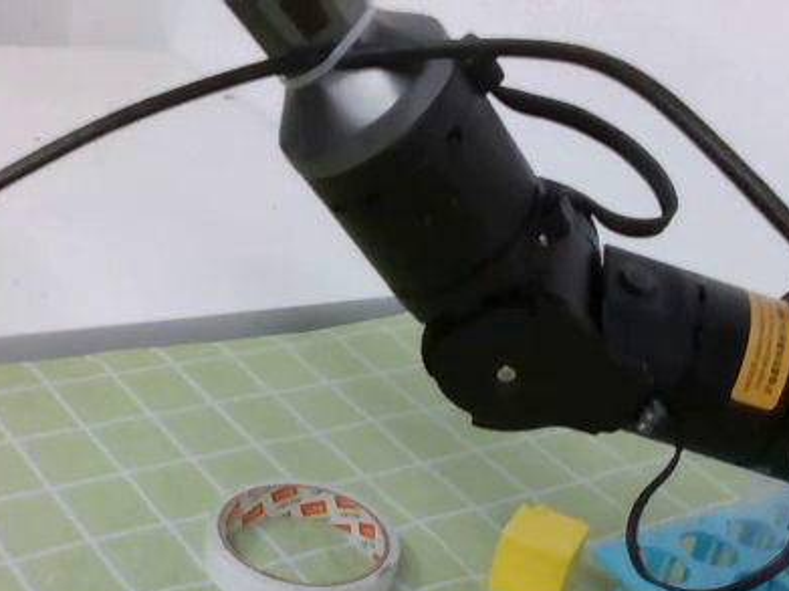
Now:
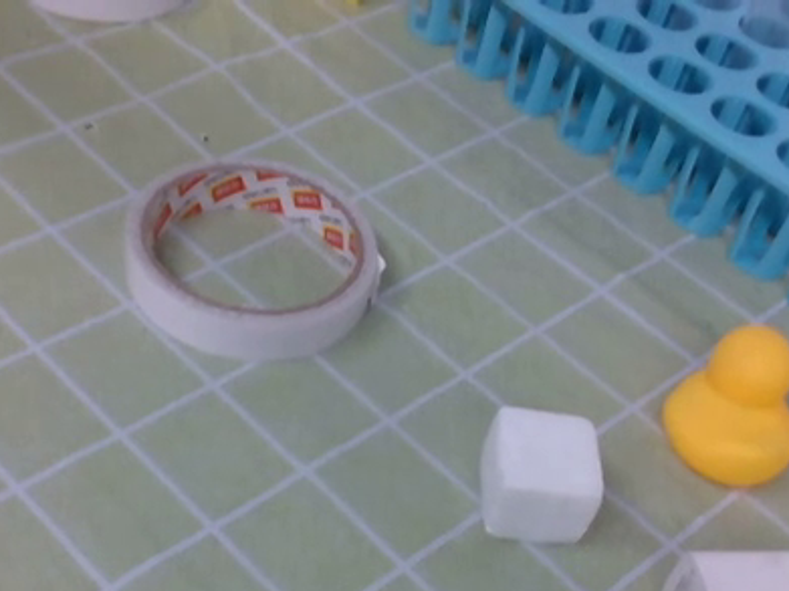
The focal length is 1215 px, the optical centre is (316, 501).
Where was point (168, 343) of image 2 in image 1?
out of view
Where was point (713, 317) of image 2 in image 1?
out of view
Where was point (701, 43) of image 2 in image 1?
out of view
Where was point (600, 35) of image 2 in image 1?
out of view
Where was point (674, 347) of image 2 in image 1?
out of view
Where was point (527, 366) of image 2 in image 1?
out of view
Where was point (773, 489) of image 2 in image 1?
out of view
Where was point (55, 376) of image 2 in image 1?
out of view
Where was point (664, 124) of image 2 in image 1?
out of view
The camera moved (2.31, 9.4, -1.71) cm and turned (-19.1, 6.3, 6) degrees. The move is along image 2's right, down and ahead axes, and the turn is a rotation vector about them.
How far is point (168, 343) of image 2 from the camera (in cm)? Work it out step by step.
In image 1: out of view, so can't triangulate
Depth ≈ 44.6 cm
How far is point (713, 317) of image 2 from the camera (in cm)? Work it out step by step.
In image 1: out of view, so can't triangulate
Depth ≈ 50.4 cm
